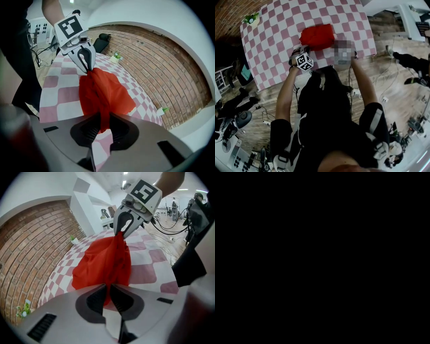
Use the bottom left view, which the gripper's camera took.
**Let me know the depth of the spot at <95, 212>.**
~33.7 in

**distance from camera to the spot at <151, 265>?**
~5.8 in

**depth from camera for the spot at <131, 272>**
~6.2 in

**In terms of distance from the camera, by what margin does the spot at <105, 224> exceed the spot at <74, 263>?**
~32.6 in

**So how far away from us is the spot at <137, 237> in this picture?**
~10.9 in

**What's the camera's distance to the spot at <143, 246>?**
~8.4 in

